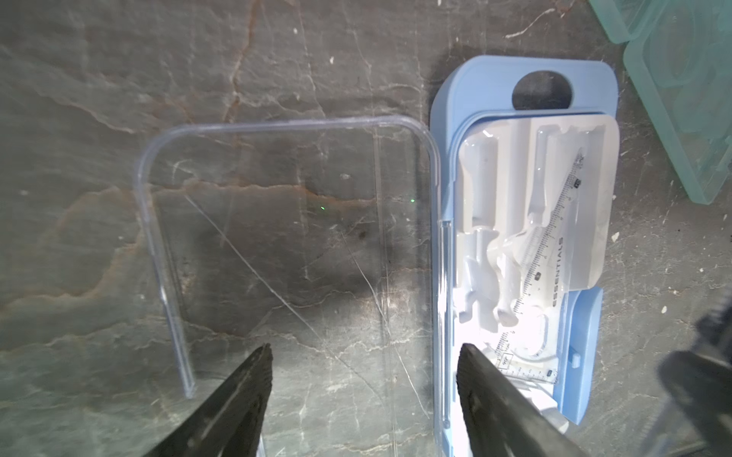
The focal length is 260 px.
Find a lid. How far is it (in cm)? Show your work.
Position in the image: (286, 211)
Edges: (160, 286), (430, 285)
Size in pixels = √((430 - 160)² + (286 - 285)²) = 270 px
Real size ≈ 11.2 cm
Depth = focal length · real size / size in pixels = 260 · 11.2 / 270 = 10.8 cm
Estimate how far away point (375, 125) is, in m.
0.10
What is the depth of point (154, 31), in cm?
7.8
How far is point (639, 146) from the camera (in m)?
0.17
